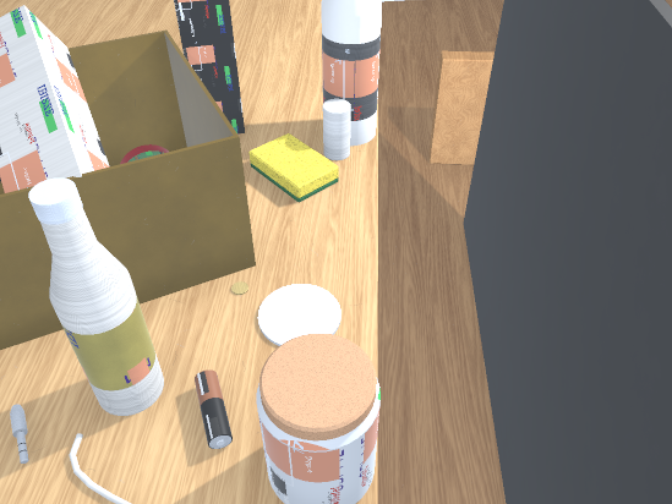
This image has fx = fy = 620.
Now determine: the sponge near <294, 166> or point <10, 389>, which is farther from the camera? The sponge near <294, 166>
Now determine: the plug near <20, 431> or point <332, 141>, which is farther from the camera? Point <332, 141>
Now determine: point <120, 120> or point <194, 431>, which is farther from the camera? Point <120, 120>
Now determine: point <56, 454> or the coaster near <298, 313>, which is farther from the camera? The coaster near <298, 313>
